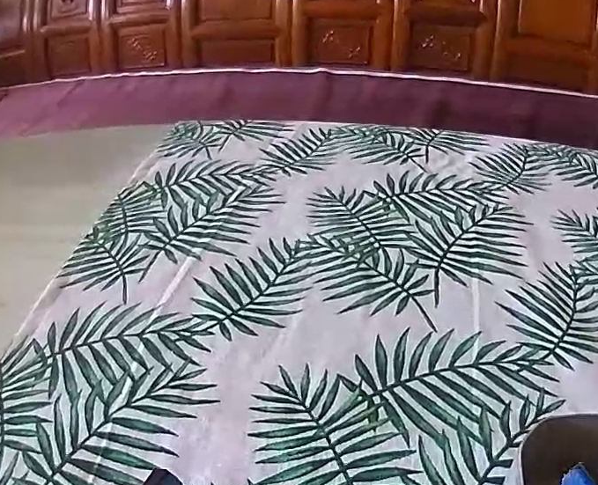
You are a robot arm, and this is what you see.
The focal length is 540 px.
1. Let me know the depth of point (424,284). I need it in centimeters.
Its depth is about 35.2 centimeters.
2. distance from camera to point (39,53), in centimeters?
Point (39,53) sits about 127.0 centimeters away.
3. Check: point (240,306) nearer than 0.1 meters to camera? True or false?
false
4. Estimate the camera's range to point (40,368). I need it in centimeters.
Its depth is about 30.6 centimeters.
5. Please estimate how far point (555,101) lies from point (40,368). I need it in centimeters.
Best guess: 100.5 centimeters.
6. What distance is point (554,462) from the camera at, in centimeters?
It's about 19.6 centimeters away.
